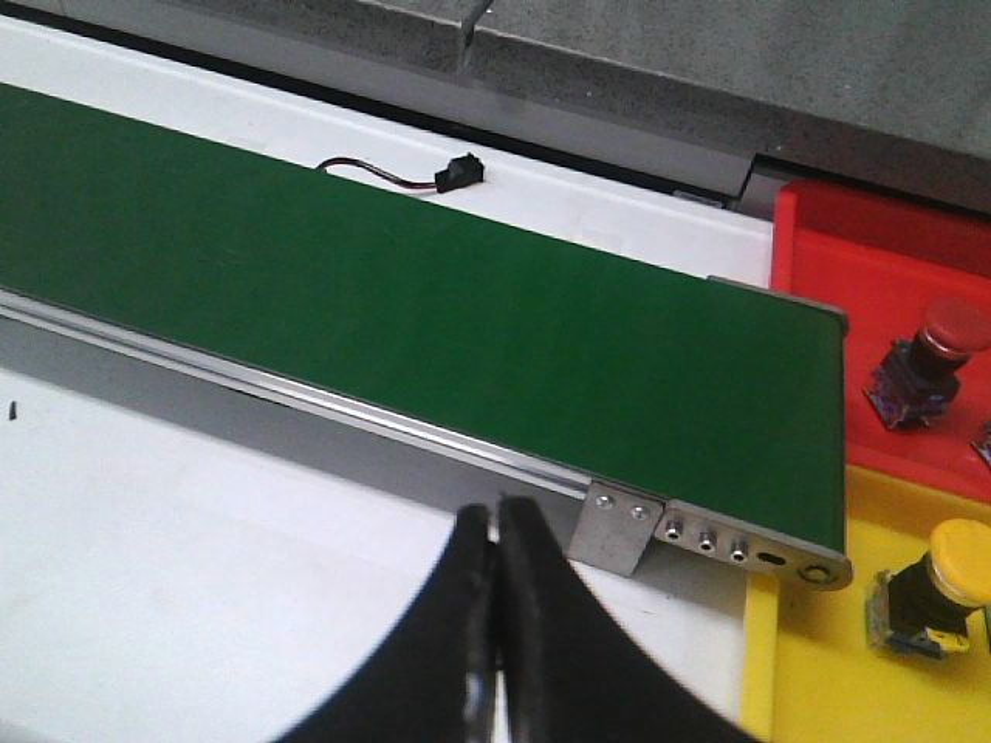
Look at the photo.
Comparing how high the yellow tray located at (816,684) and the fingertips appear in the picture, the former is lower.
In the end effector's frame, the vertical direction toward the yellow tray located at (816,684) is down.
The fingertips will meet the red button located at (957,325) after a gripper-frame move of 24.3 centimeters to the right, 5.9 centimeters down and 29.2 centimeters forward.
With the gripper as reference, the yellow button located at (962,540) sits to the right.
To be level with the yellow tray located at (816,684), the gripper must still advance 18.0 centimeters.
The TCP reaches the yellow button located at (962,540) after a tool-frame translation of 19.4 centimeters to the right, 11.6 centimeters down and 17.9 centimeters forward.
